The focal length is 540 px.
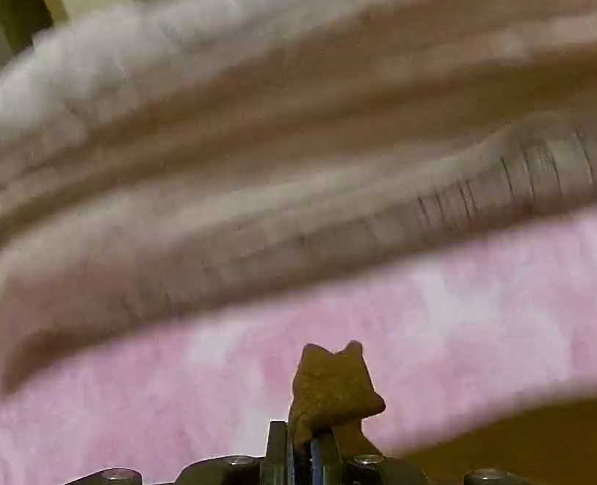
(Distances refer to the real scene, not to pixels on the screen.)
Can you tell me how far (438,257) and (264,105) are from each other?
17.6cm

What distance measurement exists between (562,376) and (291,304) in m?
0.219

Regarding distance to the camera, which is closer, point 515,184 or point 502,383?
point 502,383

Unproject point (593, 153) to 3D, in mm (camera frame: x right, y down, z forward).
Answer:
(239, -77, 396)

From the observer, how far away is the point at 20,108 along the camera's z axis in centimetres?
41.5

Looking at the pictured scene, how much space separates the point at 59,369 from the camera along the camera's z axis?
46.6cm

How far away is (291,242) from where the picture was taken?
42.3 cm

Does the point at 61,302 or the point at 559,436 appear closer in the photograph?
the point at 559,436

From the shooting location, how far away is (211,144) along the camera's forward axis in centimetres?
41.1

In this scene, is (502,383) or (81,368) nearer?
(502,383)

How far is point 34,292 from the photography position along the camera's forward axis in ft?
1.442

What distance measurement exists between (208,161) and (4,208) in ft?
0.625

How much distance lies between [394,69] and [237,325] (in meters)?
0.230

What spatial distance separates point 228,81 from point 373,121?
0.365ft

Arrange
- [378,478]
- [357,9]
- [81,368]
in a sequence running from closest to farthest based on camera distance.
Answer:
1. [378,478]
2. [357,9]
3. [81,368]

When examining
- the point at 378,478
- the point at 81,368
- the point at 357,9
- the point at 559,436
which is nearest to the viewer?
the point at 378,478

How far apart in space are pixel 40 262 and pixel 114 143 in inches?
4.90

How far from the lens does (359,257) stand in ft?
1.403

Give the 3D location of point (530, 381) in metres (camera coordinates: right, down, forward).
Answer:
(0.130, 0.075, 0.278)

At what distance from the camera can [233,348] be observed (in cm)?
40.3

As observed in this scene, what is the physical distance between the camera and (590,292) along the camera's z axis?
323 mm

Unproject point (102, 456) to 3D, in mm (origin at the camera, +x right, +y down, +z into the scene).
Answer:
(-138, 148, 345)

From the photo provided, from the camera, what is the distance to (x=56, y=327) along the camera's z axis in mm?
469
